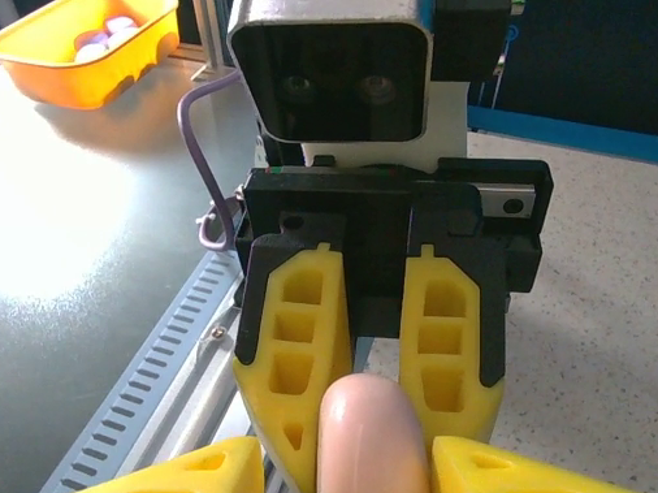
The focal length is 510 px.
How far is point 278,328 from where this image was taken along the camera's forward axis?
13.2 centimetres

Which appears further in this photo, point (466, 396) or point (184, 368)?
point (184, 368)

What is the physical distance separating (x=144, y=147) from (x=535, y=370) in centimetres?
47.7

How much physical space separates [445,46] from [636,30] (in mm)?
578

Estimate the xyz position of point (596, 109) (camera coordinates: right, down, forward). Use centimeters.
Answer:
(33.3, -17.0, 63.3)

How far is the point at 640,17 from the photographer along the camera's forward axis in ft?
1.816

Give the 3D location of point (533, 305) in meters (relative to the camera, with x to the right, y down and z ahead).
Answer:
(0.173, 0.050, 0.424)

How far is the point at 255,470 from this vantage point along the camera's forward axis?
80 mm

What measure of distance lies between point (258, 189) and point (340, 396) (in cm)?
7.9

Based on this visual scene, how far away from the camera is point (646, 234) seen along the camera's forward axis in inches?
19.08

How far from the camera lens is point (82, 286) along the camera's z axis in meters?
0.445

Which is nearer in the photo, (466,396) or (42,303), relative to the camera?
(466,396)

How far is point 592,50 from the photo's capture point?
0.591 m

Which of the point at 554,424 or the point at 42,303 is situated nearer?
the point at 554,424

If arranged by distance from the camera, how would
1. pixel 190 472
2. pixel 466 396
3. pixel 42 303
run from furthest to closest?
pixel 42 303 > pixel 466 396 > pixel 190 472

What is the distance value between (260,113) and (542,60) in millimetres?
595

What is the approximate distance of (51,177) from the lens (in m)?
0.559

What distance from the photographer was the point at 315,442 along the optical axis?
114 mm

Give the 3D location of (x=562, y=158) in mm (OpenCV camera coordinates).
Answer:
(265, -100, 576)

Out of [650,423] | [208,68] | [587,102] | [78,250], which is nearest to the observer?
[650,423]

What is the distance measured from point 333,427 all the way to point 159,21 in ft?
2.480

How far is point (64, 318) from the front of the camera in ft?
1.383

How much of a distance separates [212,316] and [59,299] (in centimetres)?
13.7
